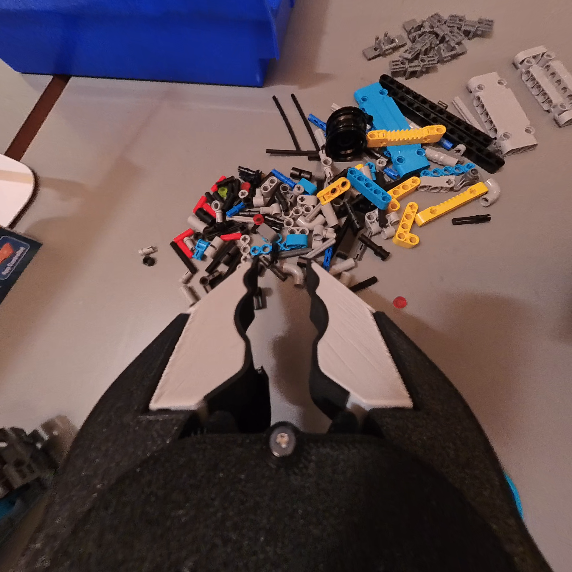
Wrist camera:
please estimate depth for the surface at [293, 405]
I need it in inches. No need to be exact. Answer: That's 6 inches.
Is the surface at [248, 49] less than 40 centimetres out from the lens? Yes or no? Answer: Yes.
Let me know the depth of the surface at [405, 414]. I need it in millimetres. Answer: 61 millimetres from the camera.
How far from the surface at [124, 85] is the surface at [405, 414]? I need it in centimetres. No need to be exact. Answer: 34 centimetres
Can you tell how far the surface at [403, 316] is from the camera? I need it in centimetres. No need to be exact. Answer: It's about 16 centimetres away.
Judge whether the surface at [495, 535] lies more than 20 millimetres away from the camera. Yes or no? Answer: Yes.
